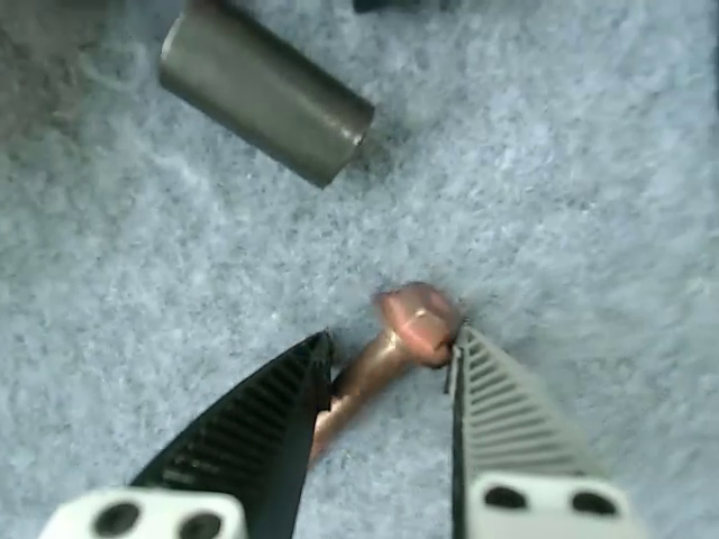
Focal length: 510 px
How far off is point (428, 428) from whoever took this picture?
132 mm
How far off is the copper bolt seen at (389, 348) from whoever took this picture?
114 mm
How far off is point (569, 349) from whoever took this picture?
123 mm
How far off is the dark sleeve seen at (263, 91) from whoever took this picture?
83 mm
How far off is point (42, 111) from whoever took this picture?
98 mm
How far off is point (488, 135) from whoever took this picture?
101 mm
